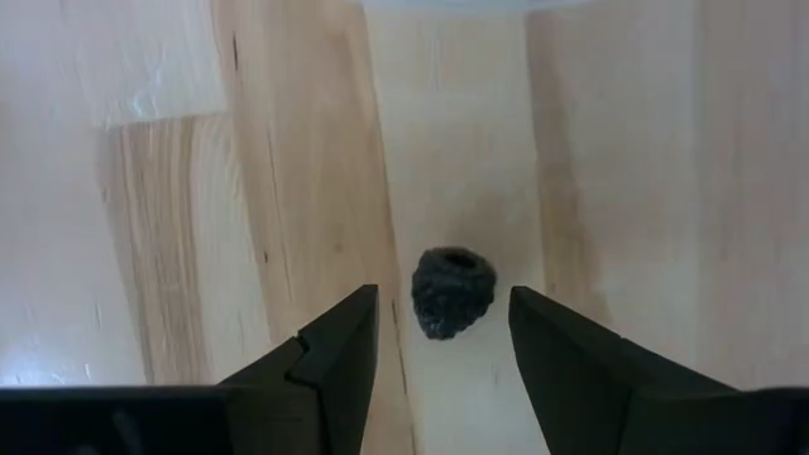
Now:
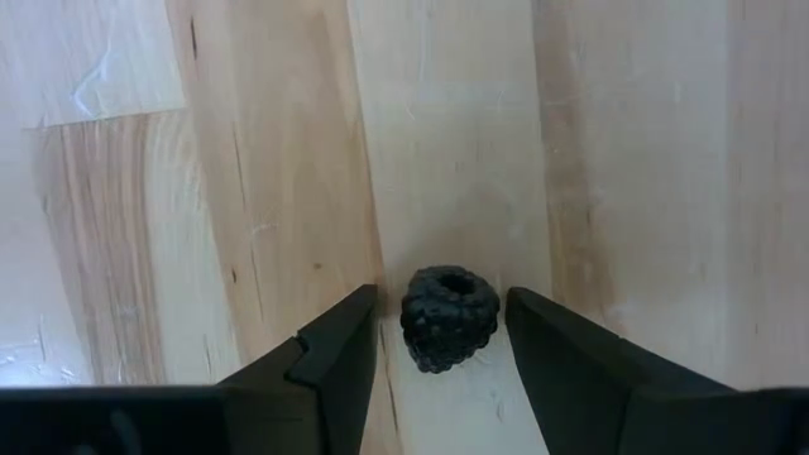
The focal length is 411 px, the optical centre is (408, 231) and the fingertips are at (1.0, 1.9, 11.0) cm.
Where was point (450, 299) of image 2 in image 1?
[454, 272]
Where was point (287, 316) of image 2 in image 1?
[313, 294]
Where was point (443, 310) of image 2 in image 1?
[448, 282]
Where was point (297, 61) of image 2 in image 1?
[322, 72]
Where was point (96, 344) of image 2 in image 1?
[144, 317]
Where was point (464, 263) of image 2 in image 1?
[466, 244]
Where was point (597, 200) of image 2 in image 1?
[582, 191]
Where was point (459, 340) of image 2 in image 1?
[462, 308]
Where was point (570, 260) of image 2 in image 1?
[559, 244]
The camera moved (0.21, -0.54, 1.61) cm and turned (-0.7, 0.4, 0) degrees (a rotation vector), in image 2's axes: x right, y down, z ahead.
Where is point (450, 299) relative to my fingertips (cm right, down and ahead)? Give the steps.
Match in image 1: (454, 272)
Lens distortion: small
With the camera's turn undone = (454, 272) rotated by (0.7, -0.4, 0) degrees = (451, 267)
Shift in y = 267 - 299 = -32 px
Pixels from centre = 267 - 231 = 36 px
Depth = (focal length * move down - pixels from centre * move ahead) / shift = (411 * (-0.54) - 36 * 1.61) / (-32) = (-221.94 - 57.96) / (-32) = -279.9 / (-32) = 8.7 cm
Right of the camera = (x - centre x) * depth / focal length = (450 - 408) * 8.7 / 411 = 0.9 cm
Down from the camera = (y - centre y) * depth / focal length = (299 - 231) * 8.7 / 411 = 1.4 cm
Offset = (right, down, depth) - fingertips = (0.9, 1.4, 8.7) - (1.0, 1.9, 11.0) = (-0.1, -0.5, -2.3) cm
Between the fingers? maybe
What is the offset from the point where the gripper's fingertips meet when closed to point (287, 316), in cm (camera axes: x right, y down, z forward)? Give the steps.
Match in image 1: (313, 294)
Lens distortion: small
With the camera's turn undone = (313, 294) rotated by (0.7, -0.4, 0) degrees = (310, 289)
Shift in y = 289 - 316 = -27 px
Pixels from centre = 289 - 231 = 58 px
Depth = (focal length * move down - pixels from centre * move ahead) / shift = (411 * (-0.54) - 58 * 1.61) / (-27) = (-221.94 - 93.38) / (-27) = -315.32 / (-27) = 11.7 cm
Right of the camera = (x - centre x) * depth / focal length = (287 - 408) * 11.7 / 411 = -3.4 cm
Down from the camera = (y - centre y) * depth / focal length = (316 - 231) * 11.7 / 411 = 2.4 cm
Offset = (right, down, depth) - fingertips = (-3.4, 2.4, 11.7) - (1.0, 1.9, 11.0) = (-4.4, 0.5, 0.7) cm
Between the fingers? maybe
